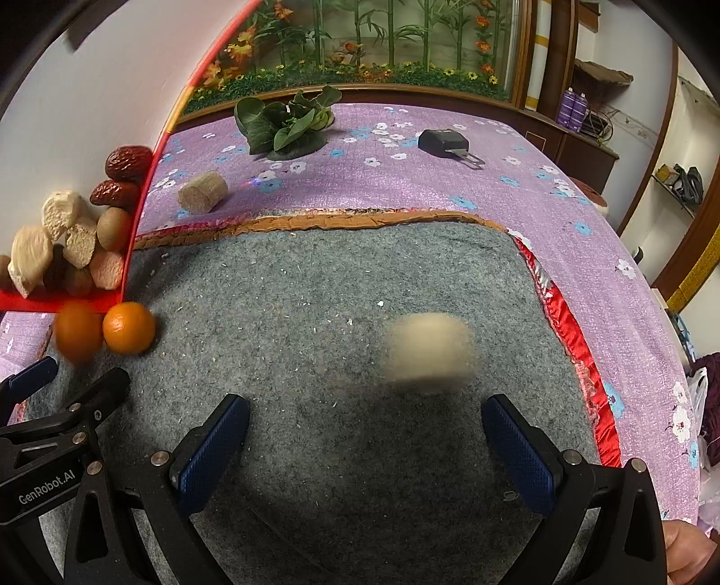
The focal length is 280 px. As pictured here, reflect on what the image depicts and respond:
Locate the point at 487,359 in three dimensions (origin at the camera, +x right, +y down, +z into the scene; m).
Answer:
(0.059, 0.019, 0.122)

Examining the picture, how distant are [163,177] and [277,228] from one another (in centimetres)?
31.3

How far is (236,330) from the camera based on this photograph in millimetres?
134

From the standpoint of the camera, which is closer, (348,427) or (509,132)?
(348,427)

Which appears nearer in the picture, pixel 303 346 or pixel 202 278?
pixel 303 346

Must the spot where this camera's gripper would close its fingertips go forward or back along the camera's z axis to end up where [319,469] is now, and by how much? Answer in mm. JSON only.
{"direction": "back", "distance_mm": 33}

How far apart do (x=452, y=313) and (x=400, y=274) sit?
0.04 meters

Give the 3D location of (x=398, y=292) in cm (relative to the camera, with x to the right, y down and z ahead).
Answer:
(1.9, -1.5, 14.6)

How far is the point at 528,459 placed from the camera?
0.217 feet

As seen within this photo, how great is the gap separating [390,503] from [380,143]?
0.36m

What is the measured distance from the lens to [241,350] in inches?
5.00

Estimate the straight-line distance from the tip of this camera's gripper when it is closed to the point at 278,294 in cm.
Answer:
7.1

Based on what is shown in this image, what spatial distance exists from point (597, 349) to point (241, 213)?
280 mm

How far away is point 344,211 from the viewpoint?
18.0cm

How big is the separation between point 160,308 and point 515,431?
195 mm

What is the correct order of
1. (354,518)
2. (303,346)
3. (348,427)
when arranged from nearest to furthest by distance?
(354,518) → (348,427) → (303,346)

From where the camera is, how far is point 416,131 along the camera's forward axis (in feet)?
1.11

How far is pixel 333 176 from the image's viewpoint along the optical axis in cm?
23.5

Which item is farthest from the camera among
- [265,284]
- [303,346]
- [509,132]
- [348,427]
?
[509,132]

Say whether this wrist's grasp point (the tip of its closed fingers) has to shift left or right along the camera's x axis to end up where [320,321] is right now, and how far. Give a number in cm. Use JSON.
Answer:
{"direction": "left", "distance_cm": 2.2}

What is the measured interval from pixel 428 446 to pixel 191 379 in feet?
0.38

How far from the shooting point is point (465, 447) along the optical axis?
0.327ft

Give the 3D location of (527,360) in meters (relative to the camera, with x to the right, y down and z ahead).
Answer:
(0.082, 0.020, 0.120)

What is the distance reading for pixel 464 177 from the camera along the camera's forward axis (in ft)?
0.81

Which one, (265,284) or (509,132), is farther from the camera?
(509,132)

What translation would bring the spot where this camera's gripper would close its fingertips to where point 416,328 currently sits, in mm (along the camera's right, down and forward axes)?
(25, -32, 4)

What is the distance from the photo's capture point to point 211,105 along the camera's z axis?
2.787ft
